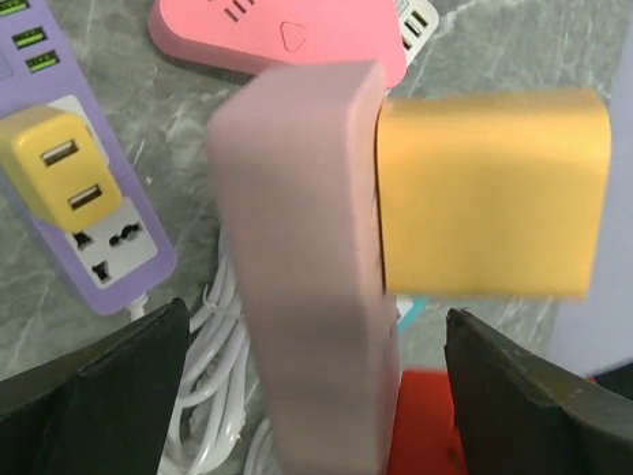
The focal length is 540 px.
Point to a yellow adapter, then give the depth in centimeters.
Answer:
(52,176), 18.7 centimeters

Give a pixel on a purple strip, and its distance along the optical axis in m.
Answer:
[109,251], 0.253 m

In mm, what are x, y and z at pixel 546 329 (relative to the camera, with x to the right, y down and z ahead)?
(301, 121, 683)

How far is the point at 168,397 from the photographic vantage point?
0.134 meters

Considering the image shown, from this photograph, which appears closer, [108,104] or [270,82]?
[270,82]

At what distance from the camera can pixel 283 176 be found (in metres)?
0.092

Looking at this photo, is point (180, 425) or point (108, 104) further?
point (180, 425)

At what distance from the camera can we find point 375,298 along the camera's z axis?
0.108 metres

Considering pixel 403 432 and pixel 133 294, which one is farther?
pixel 133 294

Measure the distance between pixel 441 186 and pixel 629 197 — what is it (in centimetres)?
69.1

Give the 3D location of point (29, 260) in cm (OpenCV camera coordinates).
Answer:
(-13.7, 1.1, 25.8)

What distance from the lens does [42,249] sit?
0.262m

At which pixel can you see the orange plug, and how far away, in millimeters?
[491, 193], 96 millimeters

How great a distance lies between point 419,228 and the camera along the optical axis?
10.3 centimetres

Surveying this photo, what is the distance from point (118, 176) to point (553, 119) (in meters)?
0.205

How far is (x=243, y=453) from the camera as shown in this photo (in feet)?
1.214

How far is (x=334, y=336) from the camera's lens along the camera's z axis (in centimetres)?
10.7

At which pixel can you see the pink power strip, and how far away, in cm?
(304, 236), 9.7 cm

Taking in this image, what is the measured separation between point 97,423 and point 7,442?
0.085 ft

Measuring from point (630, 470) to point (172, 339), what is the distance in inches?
4.29

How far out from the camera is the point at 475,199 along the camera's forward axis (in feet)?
0.320
